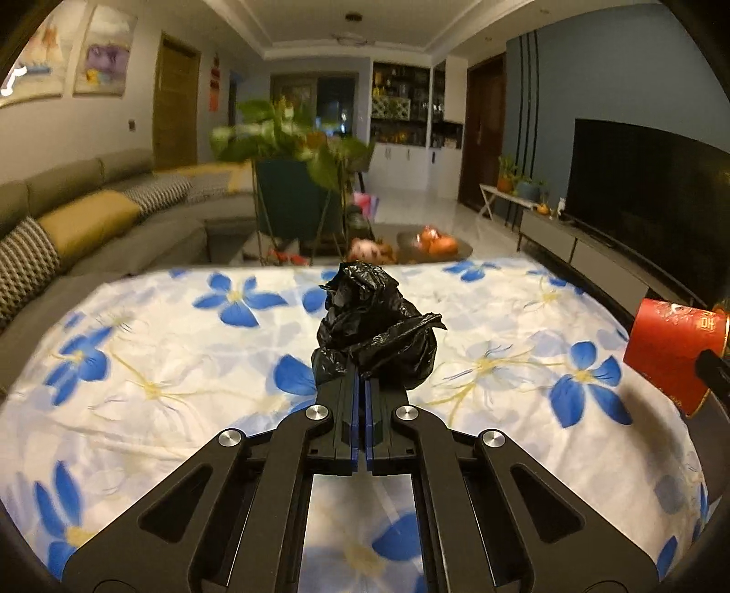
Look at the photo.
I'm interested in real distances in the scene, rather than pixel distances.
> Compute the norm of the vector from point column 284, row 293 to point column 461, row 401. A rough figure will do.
about 8 inches
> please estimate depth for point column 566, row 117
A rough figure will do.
about 62 inches
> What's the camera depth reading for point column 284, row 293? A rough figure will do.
about 12 inches
